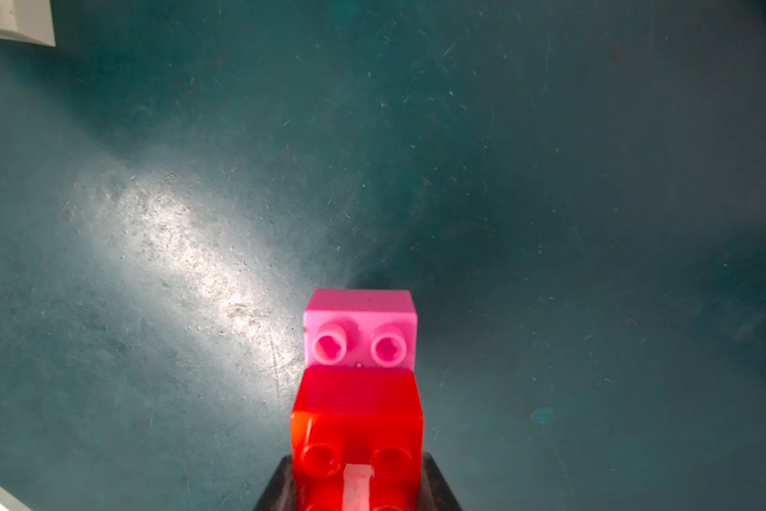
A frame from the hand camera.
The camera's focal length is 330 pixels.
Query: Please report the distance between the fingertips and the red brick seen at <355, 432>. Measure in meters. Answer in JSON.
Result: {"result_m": 0.028}
